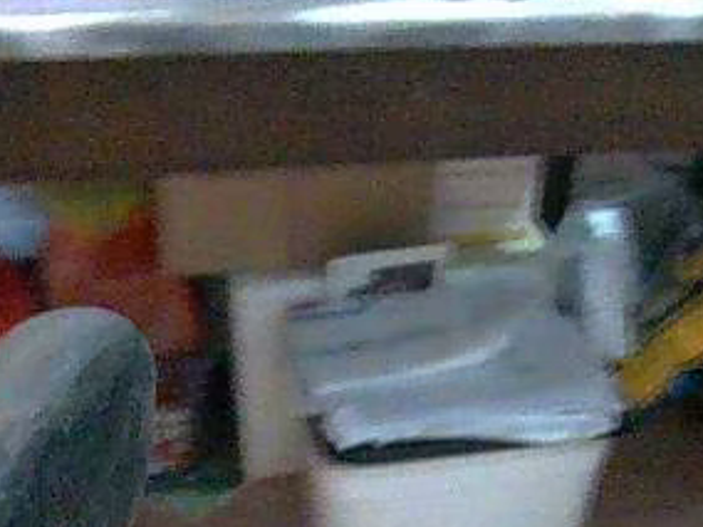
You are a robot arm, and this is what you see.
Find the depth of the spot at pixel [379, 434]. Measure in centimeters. 98.4 centimeters
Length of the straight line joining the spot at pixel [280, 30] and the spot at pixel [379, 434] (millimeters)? 543 millimeters
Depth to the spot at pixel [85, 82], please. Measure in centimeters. 53.6 centimeters
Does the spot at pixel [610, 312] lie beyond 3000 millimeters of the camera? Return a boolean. False
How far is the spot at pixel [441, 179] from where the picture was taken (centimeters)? 119.1 centimeters
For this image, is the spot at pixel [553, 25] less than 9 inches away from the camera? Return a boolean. False
